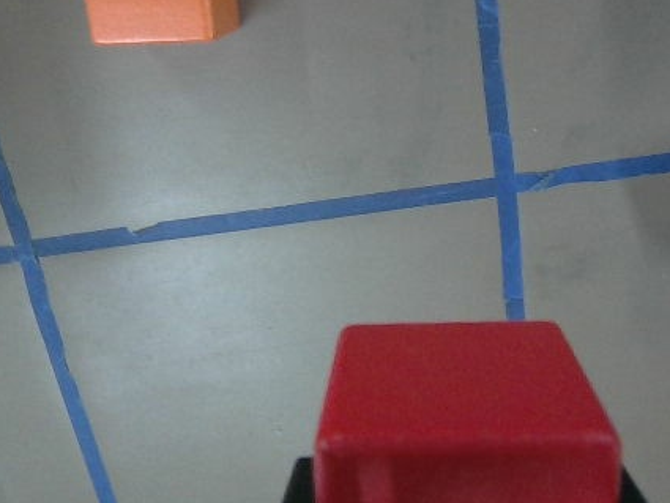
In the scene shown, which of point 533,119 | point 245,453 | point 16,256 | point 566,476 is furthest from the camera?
point 245,453

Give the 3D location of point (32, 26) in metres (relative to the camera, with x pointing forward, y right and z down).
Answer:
(0.345, -0.138, -0.103)

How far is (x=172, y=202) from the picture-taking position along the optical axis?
14.62 inches

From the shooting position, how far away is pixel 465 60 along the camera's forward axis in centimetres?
33.2

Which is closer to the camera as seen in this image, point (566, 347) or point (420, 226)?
point (566, 347)

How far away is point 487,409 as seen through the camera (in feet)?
0.41

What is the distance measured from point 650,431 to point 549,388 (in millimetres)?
309

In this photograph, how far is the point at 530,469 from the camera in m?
0.12

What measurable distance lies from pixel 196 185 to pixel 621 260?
0.22 metres

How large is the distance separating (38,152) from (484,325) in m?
0.28

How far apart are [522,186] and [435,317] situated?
0.272ft

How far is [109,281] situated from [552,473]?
31.2 centimetres

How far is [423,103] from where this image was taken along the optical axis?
13.45 inches

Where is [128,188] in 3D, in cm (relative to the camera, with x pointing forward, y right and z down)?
(37.1, -10.1, -3.1)

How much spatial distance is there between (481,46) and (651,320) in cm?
16.9

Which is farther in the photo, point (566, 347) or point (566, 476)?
point (566, 347)

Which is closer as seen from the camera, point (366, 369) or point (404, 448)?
point (404, 448)

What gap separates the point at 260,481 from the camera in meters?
0.43

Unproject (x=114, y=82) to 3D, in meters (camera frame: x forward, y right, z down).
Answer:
(0.351, -0.103, -0.079)

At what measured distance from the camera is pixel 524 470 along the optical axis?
0.12m

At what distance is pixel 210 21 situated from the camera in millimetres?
290

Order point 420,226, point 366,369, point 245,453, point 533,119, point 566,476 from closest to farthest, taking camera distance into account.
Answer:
point 566,476, point 366,369, point 533,119, point 420,226, point 245,453

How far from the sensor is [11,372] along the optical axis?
1.367 ft
